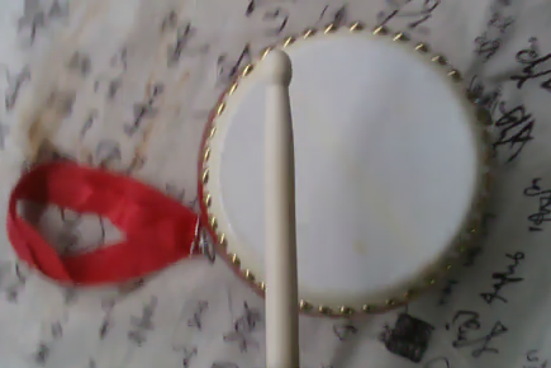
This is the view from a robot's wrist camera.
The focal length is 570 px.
If my eyes are on the drum at pixel (392, 144) and I'm where the camera is, should I glance left or right to spot the ribbon at pixel (70, 185)?
a) left b) right
a

If a vertical line is drawn on the image halfway between the drum at pixel (392, 144) and the ribbon at pixel (70, 185), is the drum at pixel (392, 144) to its right or left?
a) right b) left
a

Which image half, left or right, should the arm drop a lid in so it is on the other side from the part of the cloth at pixel (37, 80)?
a) right b) left
a

